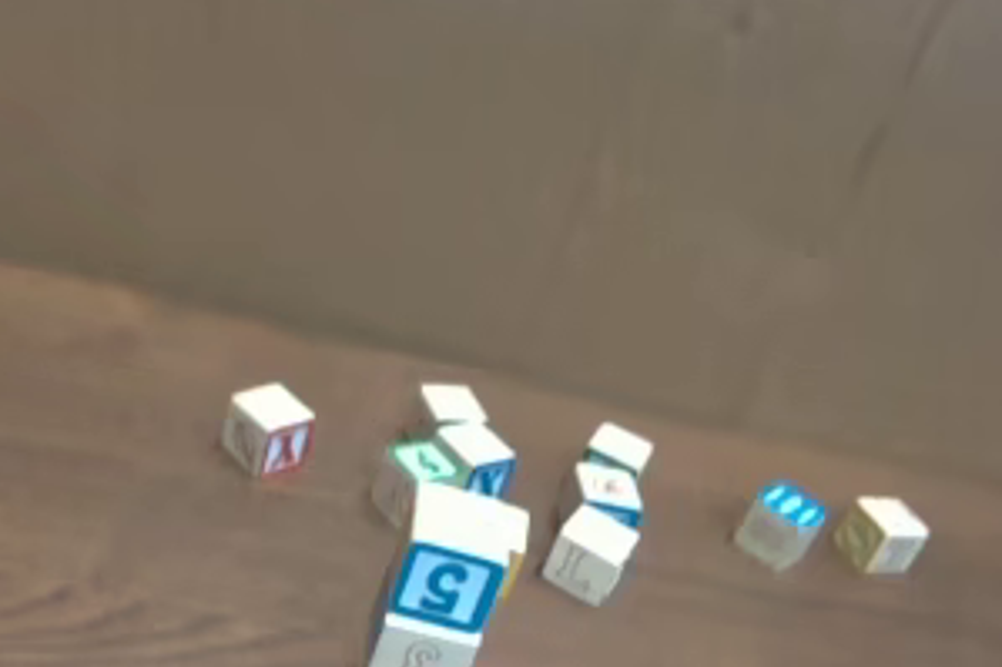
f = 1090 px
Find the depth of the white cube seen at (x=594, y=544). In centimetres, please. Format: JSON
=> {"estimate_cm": 49.5}
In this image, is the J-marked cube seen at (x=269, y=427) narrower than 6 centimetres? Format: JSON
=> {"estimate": true}
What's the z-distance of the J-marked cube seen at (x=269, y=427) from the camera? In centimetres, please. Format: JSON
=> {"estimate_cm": 50.5}
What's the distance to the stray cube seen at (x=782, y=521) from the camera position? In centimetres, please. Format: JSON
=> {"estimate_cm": 55.8}
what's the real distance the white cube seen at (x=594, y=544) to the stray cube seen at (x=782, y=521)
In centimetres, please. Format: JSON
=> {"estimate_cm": 12.6}
